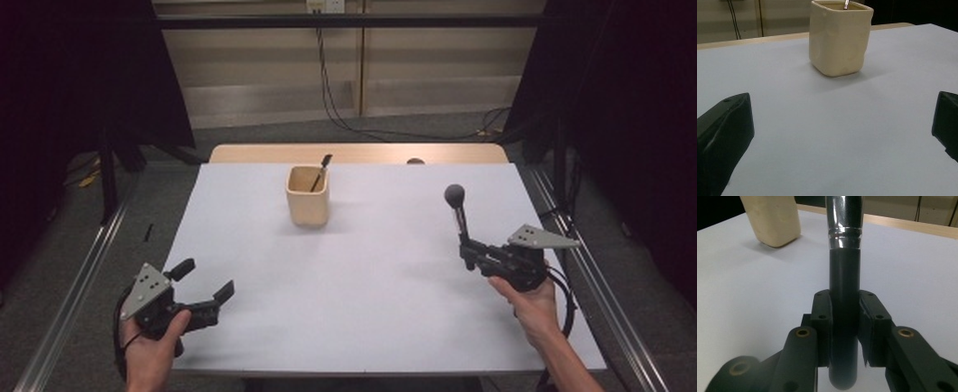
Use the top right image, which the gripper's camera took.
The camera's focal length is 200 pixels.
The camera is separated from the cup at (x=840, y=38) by 11.3 in.
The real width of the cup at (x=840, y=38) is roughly 3.8 in.
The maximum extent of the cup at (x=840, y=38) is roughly 5.3 in.
